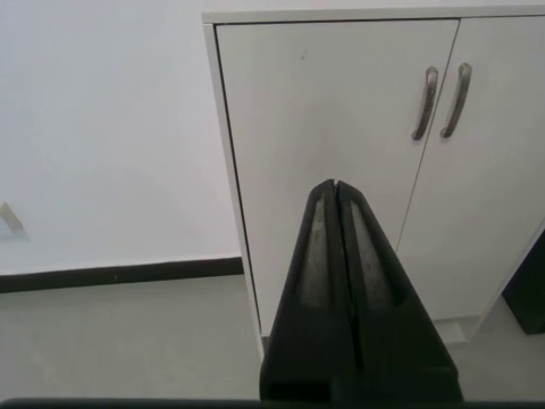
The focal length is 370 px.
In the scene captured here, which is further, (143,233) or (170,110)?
(143,233)

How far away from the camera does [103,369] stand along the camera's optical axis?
1.01 m

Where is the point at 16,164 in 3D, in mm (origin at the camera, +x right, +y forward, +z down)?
(-580, 891, -91)

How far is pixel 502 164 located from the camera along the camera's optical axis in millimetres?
559

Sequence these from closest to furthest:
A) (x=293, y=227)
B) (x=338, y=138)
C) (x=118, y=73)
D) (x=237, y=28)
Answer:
1. (x=237, y=28)
2. (x=338, y=138)
3. (x=293, y=227)
4. (x=118, y=73)

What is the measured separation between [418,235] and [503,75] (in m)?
0.31

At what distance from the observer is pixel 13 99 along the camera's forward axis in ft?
2.60

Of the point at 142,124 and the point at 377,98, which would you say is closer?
the point at 377,98

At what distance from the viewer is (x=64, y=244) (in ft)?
3.52

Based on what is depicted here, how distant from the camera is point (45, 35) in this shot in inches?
28.18

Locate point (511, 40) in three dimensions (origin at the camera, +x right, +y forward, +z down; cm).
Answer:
(29.0, 42.7, -20.0)

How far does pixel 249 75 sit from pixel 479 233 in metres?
0.53

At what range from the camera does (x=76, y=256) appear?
1.10m

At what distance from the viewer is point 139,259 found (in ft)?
3.69

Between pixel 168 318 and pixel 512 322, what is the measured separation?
1017 mm

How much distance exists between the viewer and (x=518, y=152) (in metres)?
0.55

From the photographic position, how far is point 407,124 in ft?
1.63

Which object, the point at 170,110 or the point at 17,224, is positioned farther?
the point at 17,224

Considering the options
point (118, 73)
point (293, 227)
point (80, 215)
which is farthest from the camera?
point (80, 215)

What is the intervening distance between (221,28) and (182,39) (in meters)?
0.37

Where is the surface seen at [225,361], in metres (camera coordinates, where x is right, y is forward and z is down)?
(-0.128, 1.011, 0.426)

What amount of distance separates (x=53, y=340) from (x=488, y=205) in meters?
1.15

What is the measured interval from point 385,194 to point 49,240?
922 mm
